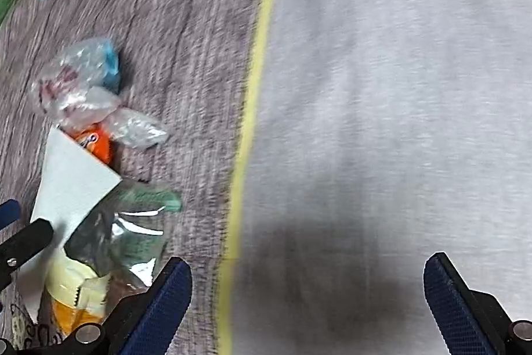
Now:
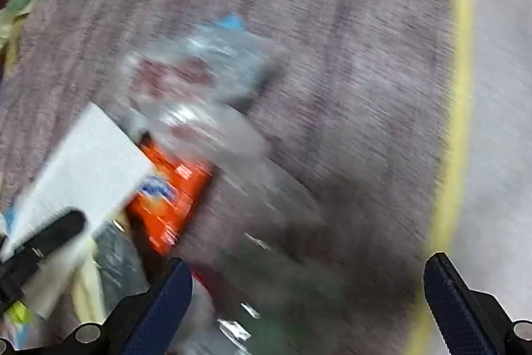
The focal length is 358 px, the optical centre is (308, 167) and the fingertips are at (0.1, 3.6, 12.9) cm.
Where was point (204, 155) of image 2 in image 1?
[86, 118]
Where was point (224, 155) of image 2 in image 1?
[95, 113]
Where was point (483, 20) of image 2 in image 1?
out of view
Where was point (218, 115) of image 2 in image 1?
[86, 92]
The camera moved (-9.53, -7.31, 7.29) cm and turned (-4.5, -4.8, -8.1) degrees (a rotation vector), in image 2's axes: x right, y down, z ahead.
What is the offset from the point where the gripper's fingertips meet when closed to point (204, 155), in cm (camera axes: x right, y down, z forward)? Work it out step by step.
Same point in image 1: (86, 118)
Lens distortion: too large to triangulate
Depth ≈ 18.2 cm
Right of the camera = (x - centre x) × depth / focal length = (204 - 308) × 18.2 / 358 = -5.3 cm
Down from the camera = (y - centre y) × depth / focal length = (155 - 167) × 18.2 / 358 = -0.6 cm
From the fingertips = (right, down, depth) - fingertips = (-5.3, -0.6, 18.2) - (0.1, 3.6, 12.9) = (-5.4, -4.2, 5.3) cm
Between the fingers? no
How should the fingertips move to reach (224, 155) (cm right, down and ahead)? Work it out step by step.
Same point in image 1: (95, 113)
Lens distortion: too large to triangulate
Depth ≈ 18.4 cm
Right of the camera = (x - centre x) × depth / focal length = (224 - 308) × 18.4 / 358 = -4.3 cm
Down from the camera = (y - centre y) × depth / focal length = (155 - 167) × 18.4 / 358 = -0.6 cm
From the fingertips = (right, down, depth) - fingertips = (-4.3, -0.6, 18.4) - (0.1, 3.6, 12.9) = (-4.4, -4.2, 5.5) cm
Between the fingers? no
